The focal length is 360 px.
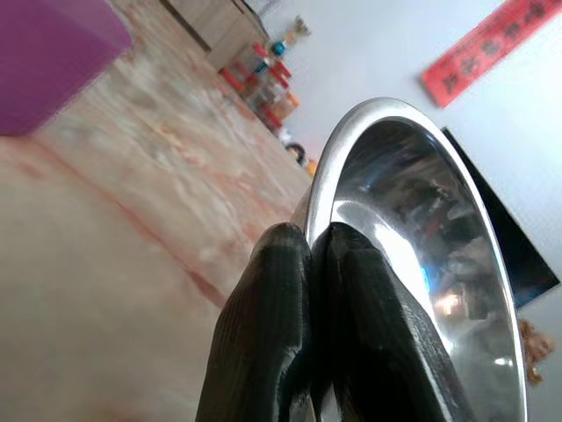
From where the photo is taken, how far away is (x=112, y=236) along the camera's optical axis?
20.9 cm

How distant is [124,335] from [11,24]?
0.476 ft

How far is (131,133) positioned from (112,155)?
54mm

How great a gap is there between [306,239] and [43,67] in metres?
0.162

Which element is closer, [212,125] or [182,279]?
[182,279]

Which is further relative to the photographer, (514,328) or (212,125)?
(212,125)

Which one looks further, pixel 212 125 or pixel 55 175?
pixel 212 125

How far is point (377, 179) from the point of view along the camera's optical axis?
0.181 meters

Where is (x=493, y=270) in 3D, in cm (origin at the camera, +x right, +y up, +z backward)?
(12.5, -3.6, -21.4)

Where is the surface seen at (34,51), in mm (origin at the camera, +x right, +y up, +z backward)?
(-114, 72, -161)

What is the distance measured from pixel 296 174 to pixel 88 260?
63.2 cm

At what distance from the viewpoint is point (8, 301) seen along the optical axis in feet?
0.453

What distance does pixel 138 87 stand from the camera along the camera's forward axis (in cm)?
40.1

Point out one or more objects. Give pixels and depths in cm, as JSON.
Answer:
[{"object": "large steel bowl", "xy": [414, 220], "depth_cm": 20.8}]

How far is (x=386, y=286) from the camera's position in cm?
6.6

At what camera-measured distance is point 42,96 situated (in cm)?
18.1

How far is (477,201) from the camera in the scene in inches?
8.07

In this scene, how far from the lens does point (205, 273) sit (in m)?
0.259
